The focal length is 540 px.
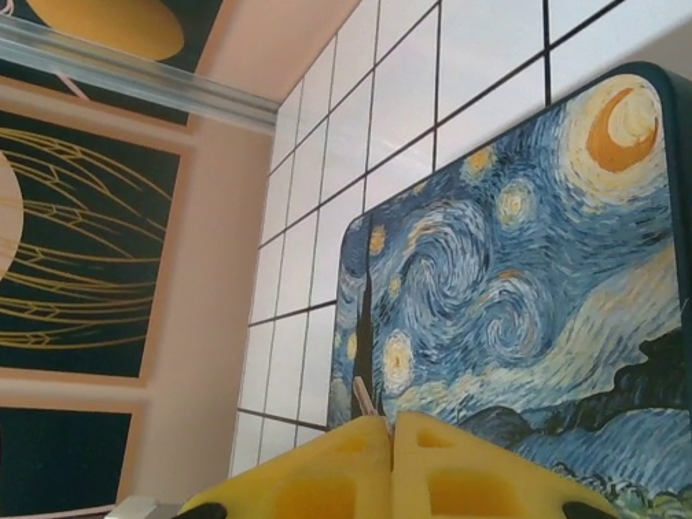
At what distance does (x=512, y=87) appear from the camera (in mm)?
282

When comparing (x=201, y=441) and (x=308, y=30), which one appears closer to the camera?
(x=308, y=30)

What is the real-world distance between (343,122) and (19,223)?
1.434 feet

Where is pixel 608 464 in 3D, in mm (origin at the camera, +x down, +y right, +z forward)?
(43, 55, 111)

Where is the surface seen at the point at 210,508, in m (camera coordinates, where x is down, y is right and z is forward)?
(0.029, -0.016, 0.065)

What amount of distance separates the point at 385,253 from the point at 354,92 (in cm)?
31.2

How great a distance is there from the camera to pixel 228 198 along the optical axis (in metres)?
0.786

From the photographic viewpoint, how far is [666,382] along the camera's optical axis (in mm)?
102

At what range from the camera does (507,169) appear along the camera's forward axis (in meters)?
0.157

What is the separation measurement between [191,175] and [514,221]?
26.93 inches

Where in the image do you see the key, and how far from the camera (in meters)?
(364,398), 0.217 meters

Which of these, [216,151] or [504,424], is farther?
[216,151]

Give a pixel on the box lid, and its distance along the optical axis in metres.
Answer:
[532,308], 0.139 metres

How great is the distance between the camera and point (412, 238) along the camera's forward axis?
0.202 metres

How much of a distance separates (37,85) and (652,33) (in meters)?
0.733

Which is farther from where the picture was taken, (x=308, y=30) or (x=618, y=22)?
(x=308, y=30)

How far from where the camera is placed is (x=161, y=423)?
2.280 feet

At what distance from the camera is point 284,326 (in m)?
0.557

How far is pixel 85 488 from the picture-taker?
2.144 feet
